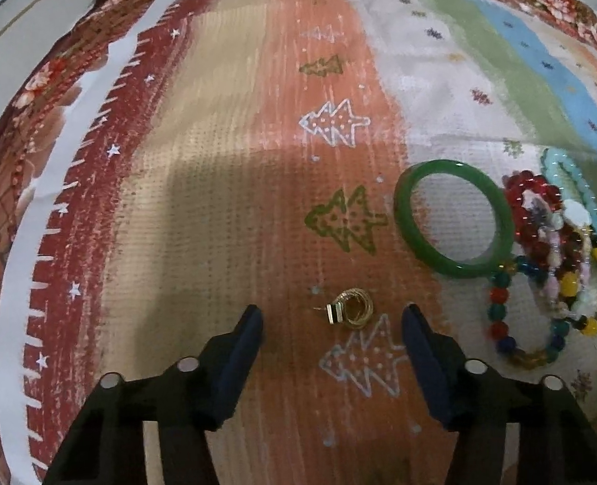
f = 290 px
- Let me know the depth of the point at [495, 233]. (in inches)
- 5.3in.
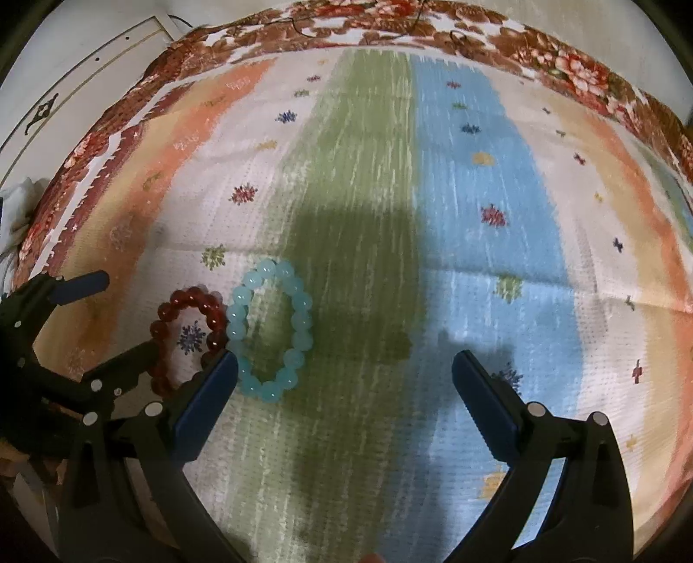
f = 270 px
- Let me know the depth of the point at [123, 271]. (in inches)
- 6.7in.
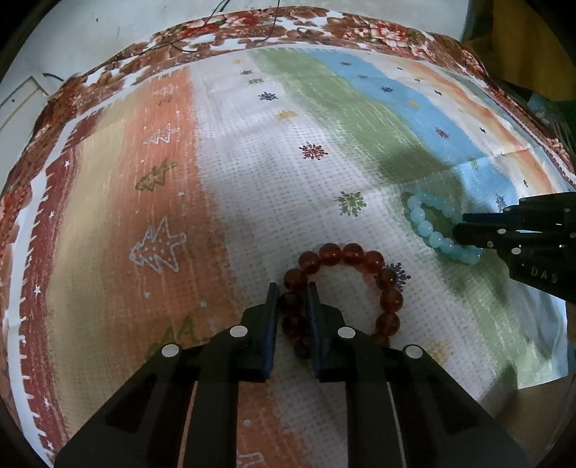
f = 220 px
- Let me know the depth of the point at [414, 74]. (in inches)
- 13.3in.
